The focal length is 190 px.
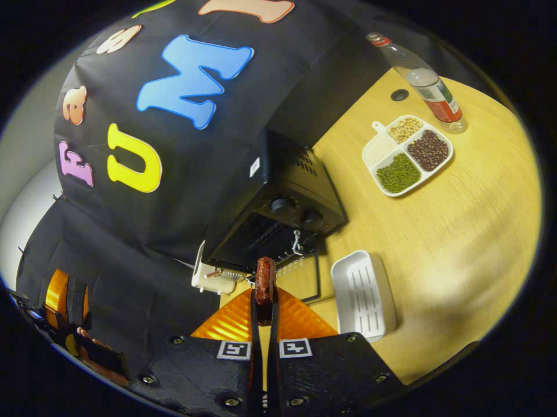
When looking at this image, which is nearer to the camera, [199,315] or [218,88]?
[218,88]

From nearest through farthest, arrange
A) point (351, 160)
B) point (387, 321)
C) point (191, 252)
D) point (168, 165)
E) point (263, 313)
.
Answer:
point (263, 313) → point (387, 321) → point (351, 160) → point (168, 165) → point (191, 252)

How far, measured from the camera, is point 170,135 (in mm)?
482

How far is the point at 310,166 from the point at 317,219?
0.14 metres

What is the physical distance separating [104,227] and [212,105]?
0.96m

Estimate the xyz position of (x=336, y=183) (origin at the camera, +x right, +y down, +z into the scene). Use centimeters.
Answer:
(13.2, -6.3, 40.6)

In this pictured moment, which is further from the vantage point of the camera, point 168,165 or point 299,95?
point 168,165

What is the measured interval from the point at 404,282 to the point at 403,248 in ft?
0.18

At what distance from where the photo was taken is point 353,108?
422 millimetres

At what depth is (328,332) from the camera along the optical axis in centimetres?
7.2

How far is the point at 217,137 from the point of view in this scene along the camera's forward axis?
506 mm

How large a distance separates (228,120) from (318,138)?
0.889ft

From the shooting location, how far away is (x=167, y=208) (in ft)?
2.36

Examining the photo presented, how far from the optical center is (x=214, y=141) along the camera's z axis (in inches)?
20.25

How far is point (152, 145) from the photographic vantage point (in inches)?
19.63

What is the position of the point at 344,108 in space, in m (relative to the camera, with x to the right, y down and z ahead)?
(0.193, -0.316, 0.427)

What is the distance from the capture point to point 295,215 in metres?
0.30

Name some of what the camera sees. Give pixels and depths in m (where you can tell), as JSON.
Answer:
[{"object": "electric oven", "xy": [283, 202], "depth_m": 0.271}, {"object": "bottle", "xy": [428, 81]}, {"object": "small white sticker", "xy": [254, 167]}, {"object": "door", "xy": [297, 277], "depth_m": 0.365}]
